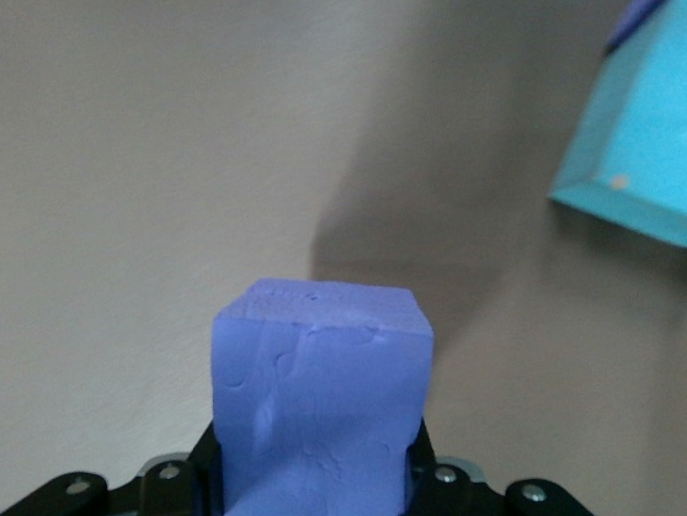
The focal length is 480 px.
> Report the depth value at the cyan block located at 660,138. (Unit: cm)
14.4
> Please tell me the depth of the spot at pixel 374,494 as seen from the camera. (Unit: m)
0.126
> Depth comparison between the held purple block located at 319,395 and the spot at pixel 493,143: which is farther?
spot at pixel 493,143
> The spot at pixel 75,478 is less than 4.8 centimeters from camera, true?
nope
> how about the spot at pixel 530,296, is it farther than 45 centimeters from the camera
nope
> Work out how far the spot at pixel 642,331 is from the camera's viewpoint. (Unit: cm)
20.7
